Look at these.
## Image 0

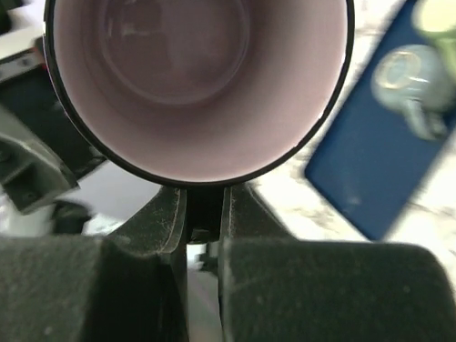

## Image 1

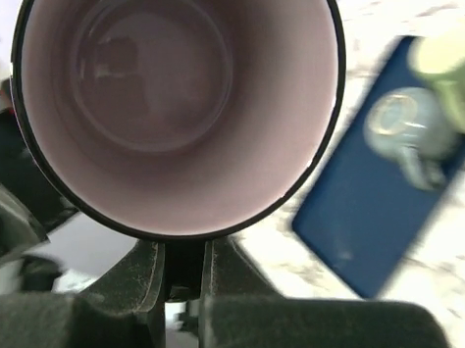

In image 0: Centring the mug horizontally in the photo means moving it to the left.
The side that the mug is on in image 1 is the right.
